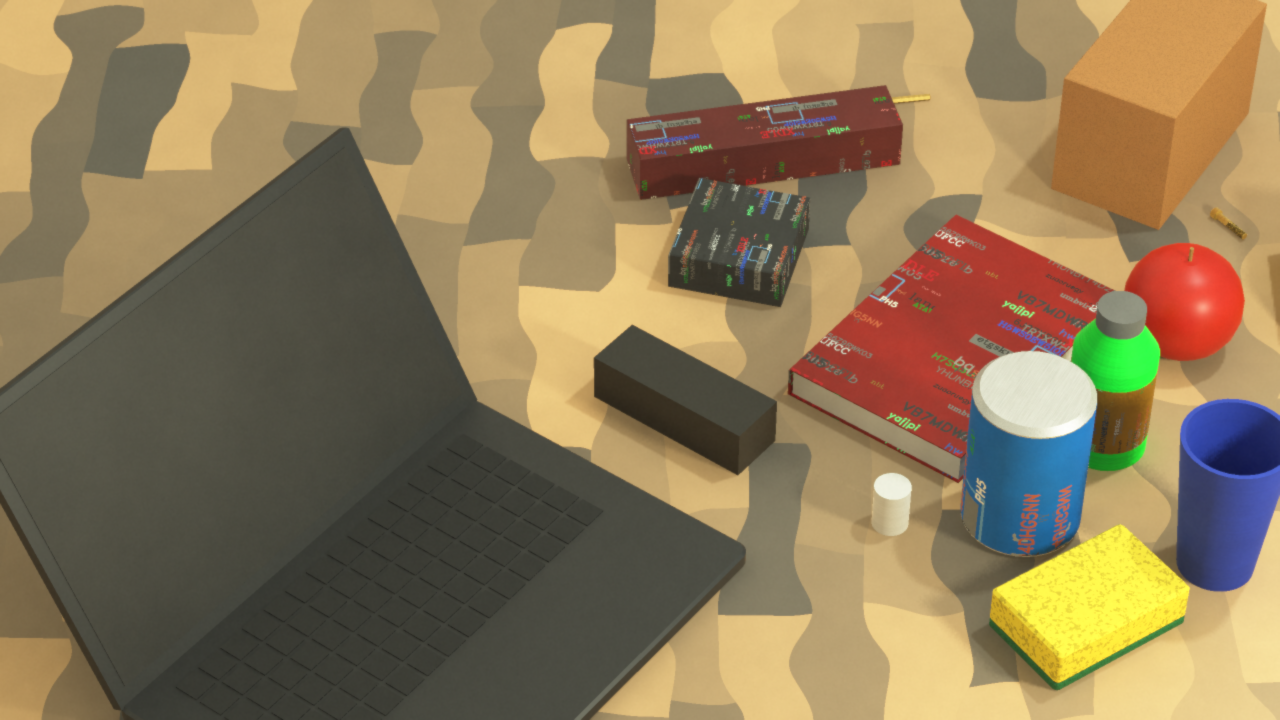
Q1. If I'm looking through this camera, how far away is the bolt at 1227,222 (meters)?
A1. Approx. 2.19 m.

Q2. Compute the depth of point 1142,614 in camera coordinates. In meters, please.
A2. Approx. 1.89 m.

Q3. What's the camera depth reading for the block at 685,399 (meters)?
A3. Approx. 2.02 m.

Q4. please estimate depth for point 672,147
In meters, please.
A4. Approx. 2.19 m.

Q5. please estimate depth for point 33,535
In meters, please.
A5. Approx. 1.82 m.

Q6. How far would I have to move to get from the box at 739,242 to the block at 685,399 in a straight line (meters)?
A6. Approx. 0.16 m.

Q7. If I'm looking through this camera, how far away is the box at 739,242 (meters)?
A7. Approx. 2.13 m.

